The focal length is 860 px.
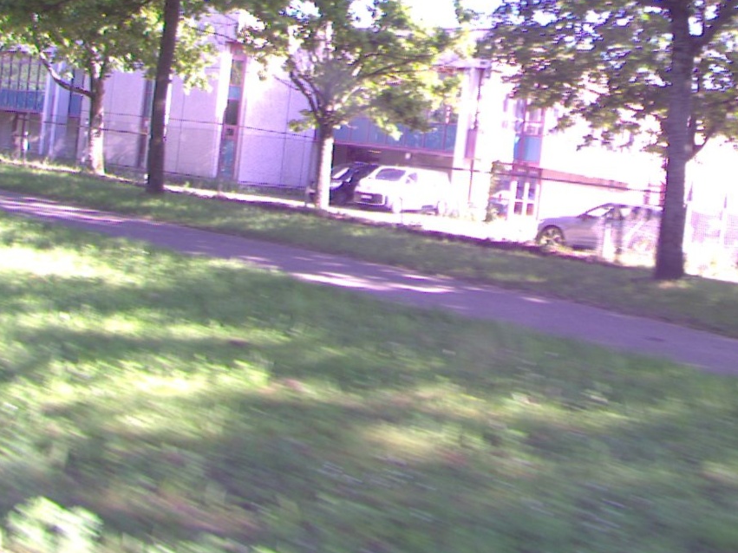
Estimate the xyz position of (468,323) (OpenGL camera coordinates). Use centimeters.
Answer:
(92, -42, -788)

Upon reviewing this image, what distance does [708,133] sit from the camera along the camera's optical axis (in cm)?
1627

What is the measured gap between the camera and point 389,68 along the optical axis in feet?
72.3

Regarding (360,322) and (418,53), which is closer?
(360,322)

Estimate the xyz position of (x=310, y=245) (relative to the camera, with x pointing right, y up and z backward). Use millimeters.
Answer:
(-845, 464, -13634)

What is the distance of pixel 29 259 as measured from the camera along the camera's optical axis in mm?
9682

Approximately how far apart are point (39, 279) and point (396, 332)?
11.6 feet

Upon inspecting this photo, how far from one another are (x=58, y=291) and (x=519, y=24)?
12.2 metres

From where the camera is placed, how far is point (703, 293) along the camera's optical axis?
11.1 m

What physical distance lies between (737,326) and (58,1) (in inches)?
686

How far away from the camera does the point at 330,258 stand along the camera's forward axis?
12.7m

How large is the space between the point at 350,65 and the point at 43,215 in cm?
1026

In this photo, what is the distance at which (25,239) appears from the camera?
1093cm

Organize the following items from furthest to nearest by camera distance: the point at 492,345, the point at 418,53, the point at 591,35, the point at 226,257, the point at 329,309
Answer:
1. the point at 418,53
2. the point at 591,35
3. the point at 226,257
4. the point at 329,309
5. the point at 492,345

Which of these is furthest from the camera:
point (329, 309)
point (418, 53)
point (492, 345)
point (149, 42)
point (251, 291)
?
point (149, 42)

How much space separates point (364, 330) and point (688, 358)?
297 cm

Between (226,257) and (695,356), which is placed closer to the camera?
(695,356)

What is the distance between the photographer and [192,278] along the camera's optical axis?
30.0ft

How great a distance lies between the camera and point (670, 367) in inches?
258

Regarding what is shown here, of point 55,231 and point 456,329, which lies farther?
point 55,231

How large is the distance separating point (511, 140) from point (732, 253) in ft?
55.4

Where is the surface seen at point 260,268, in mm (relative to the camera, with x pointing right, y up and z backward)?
(-1246, 111, -10752)

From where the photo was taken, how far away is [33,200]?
17.7 metres
